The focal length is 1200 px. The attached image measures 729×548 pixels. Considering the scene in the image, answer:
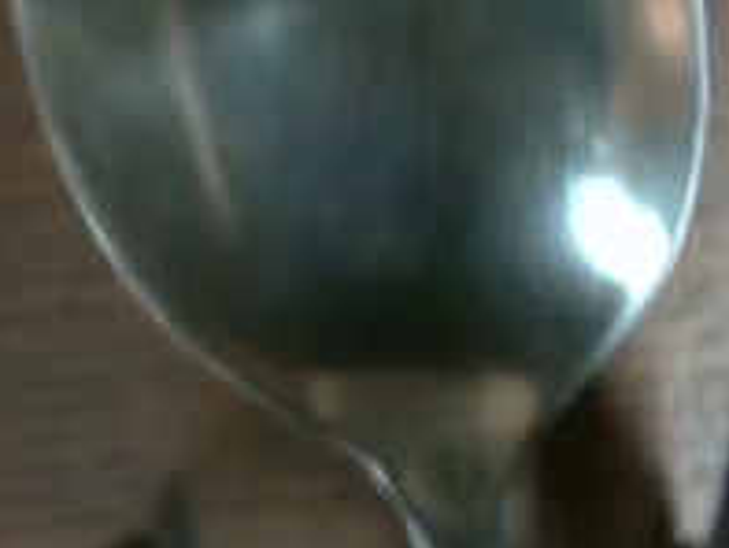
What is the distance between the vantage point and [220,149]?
0.080 metres

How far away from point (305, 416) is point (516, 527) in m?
0.021

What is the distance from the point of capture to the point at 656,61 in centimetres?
7.7

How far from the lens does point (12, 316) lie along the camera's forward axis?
0.307 ft

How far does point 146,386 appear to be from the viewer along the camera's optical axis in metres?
0.095

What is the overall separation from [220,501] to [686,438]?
37 millimetres

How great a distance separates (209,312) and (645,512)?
0.039 meters

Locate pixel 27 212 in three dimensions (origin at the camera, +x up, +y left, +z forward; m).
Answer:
(0.005, 0.025, 0.090)

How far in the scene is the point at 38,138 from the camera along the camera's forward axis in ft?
0.289

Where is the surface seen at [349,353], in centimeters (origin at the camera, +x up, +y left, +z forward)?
(-0.5, 0.1, 8.6)

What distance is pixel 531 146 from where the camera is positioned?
0.260 feet

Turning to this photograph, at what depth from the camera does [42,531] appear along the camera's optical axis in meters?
0.101

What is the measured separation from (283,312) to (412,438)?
0.014 m

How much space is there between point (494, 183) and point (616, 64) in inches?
0.44

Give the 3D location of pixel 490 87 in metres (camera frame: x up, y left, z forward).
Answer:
(0.012, -0.008, 0.078)

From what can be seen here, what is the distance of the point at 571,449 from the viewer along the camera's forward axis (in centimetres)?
9.5

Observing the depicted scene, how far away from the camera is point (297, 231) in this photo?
0.082 metres
